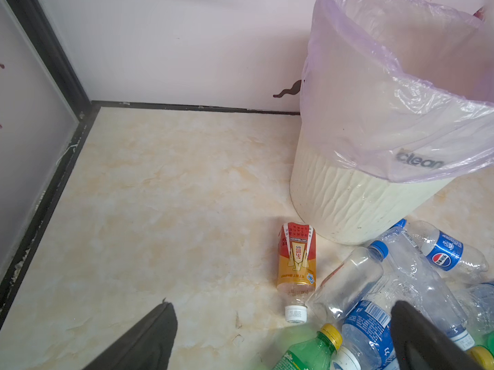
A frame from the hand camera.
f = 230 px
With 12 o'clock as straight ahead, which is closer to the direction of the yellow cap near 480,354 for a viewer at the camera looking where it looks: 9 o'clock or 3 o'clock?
3 o'clock
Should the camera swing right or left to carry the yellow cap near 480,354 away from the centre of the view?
left
